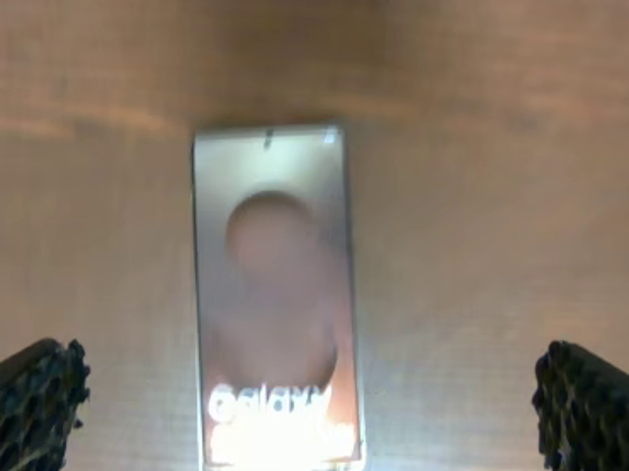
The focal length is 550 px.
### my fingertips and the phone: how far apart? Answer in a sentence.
The separation between the fingertips and the phone measures 0.173 metres.

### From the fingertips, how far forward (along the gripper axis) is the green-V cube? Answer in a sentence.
I don't see any green-V cube in this image.

